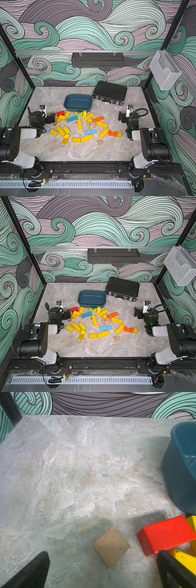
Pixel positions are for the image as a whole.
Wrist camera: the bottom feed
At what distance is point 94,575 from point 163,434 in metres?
0.322

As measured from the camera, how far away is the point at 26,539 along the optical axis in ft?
0.491

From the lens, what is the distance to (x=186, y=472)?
12.9cm

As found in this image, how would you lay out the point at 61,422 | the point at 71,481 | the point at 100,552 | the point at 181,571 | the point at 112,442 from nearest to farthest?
the point at 181,571 → the point at 100,552 → the point at 71,481 → the point at 112,442 → the point at 61,422

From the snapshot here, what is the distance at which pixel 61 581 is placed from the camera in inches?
4.90

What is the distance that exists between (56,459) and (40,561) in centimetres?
19.0

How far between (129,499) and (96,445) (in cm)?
14.7

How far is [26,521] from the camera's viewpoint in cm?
16.3

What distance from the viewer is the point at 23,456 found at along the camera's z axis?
23.7 cm

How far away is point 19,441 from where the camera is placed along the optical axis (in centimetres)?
26.6

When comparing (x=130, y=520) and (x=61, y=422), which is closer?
(x=130, y=520)

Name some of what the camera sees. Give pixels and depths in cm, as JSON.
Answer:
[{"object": "marble table", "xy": [53, 473], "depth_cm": 21.1}, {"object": "red block", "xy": [167, 534], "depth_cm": 12.0}, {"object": "plain wooden cube", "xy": [112, 546], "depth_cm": 11.5}]

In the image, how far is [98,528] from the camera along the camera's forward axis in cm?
15.4

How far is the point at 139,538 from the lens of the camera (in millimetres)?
141

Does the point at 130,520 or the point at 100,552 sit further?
the point at 130,520

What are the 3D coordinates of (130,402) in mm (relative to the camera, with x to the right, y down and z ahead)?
(99, -249, 331)

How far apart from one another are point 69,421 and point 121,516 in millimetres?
285

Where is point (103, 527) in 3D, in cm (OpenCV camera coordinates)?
(0.8, 5.0, 15.4)
